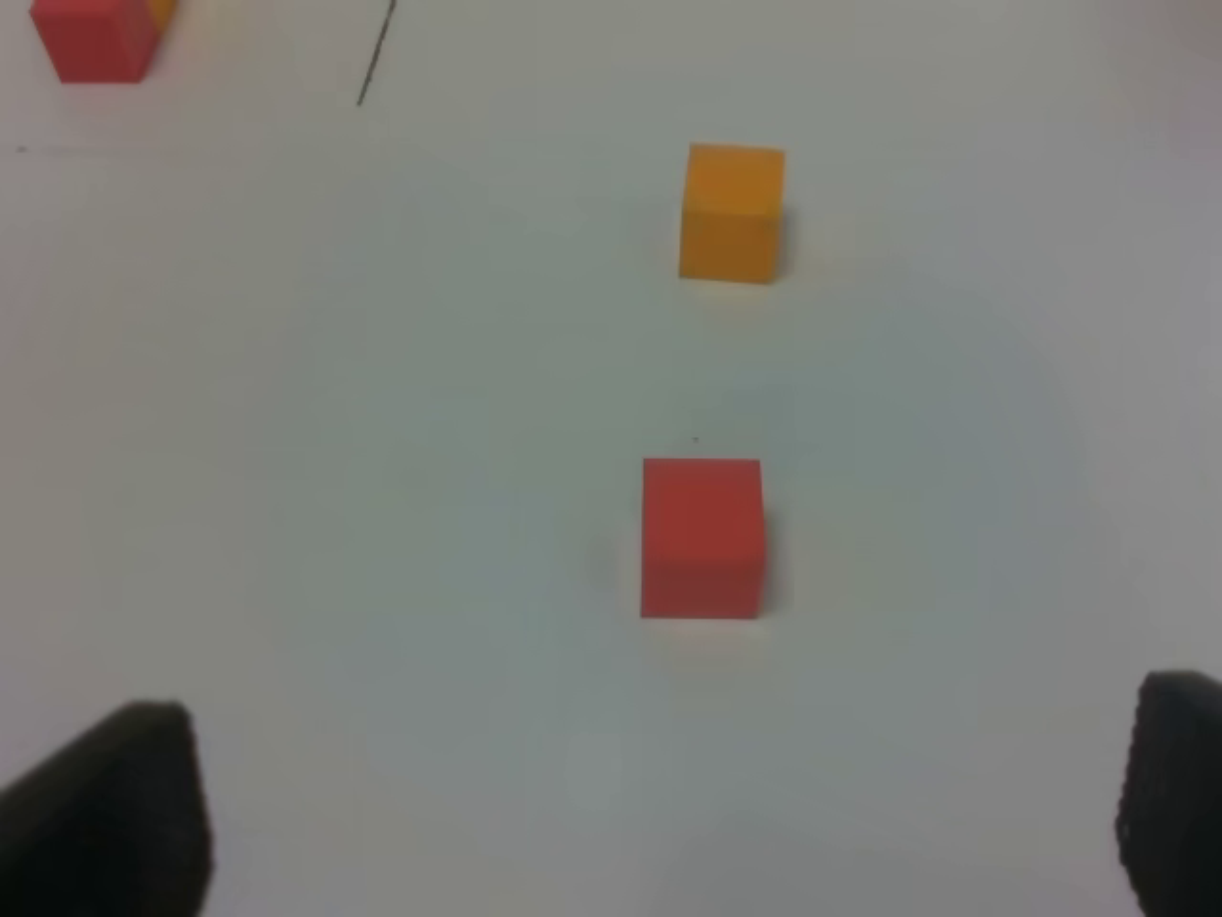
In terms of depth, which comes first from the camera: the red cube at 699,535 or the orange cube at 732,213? red cube
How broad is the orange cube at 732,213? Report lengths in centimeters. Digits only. 4.0
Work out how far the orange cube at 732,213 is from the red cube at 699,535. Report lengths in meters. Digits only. 0.163
